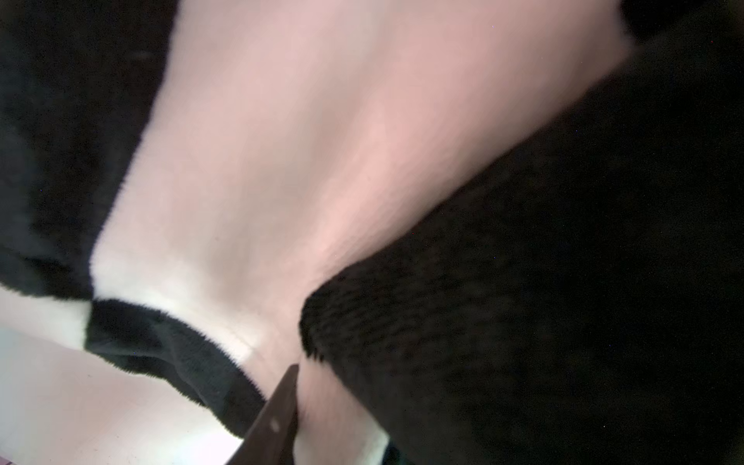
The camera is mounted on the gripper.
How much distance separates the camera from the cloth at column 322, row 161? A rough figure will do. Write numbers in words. eight centimetres
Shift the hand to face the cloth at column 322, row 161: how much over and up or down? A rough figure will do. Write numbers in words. left: one centimetre, then up: seven centimetres
